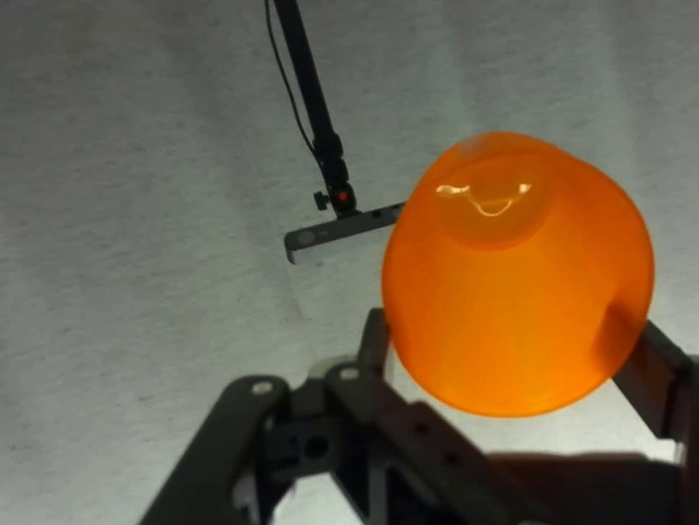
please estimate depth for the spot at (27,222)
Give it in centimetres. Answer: About 101.6 centimetres
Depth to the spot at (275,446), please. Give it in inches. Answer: About 4.3 inches
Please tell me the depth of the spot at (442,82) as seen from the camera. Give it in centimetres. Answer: About 95.8 centimetres
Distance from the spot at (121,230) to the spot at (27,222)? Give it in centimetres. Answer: About 15.7 centimetres
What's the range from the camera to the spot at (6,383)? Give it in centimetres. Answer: About 107.0 centimetres
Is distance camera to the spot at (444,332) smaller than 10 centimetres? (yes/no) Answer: No
